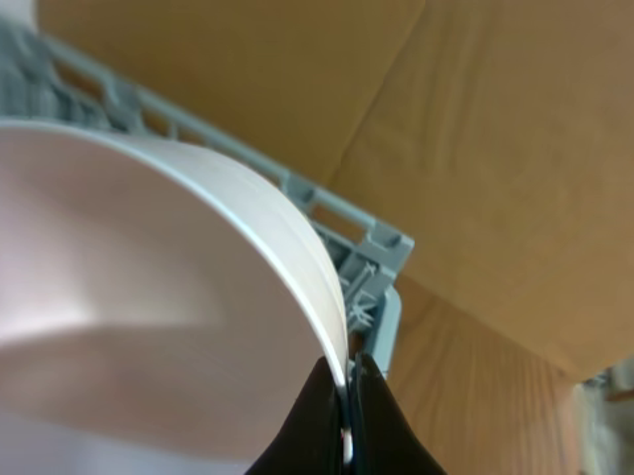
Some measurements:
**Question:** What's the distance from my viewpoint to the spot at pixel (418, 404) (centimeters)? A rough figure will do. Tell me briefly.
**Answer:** The estimated depth of the spot at pixel (418, 404) from the camera is 42 cm.

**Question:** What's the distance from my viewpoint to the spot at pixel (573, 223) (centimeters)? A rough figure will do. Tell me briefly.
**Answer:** The estimated depth of the spot at pixel (573, 223) from the camera is 42 cm.

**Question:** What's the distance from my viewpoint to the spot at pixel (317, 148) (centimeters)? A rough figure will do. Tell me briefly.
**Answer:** The estimated depth of the spot at pixel (317, 148) from the camera is 48 cm.

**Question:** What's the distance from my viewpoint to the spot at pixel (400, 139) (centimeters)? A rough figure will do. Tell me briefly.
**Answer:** The estimated depth of the spot at pixel (400, 139) from the camera is 44 cm.

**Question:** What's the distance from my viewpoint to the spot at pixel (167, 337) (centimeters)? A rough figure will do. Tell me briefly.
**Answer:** The estimated depth of the spot at pixel (167, 337) from the camera is 15 cm.

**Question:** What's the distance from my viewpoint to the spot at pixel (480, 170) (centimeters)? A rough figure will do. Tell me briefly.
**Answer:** The estimated depth of the spot at pixel (480, 170) from the camera is 43 cm.

